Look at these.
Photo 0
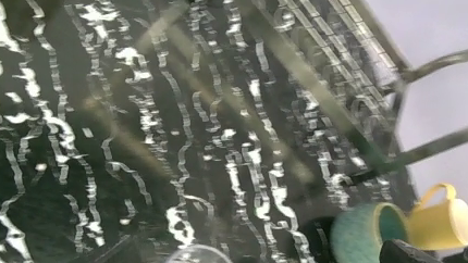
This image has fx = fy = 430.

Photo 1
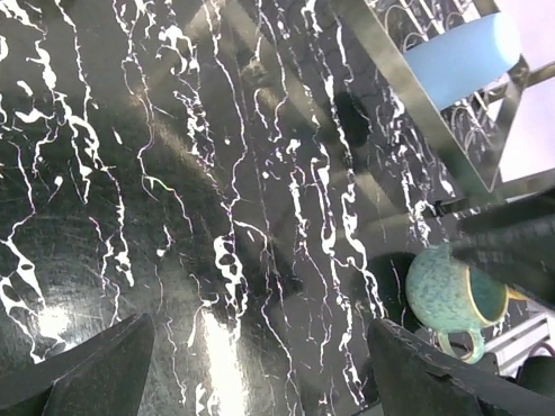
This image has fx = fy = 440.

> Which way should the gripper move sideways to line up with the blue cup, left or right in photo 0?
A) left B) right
B
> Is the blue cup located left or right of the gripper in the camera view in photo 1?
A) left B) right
B
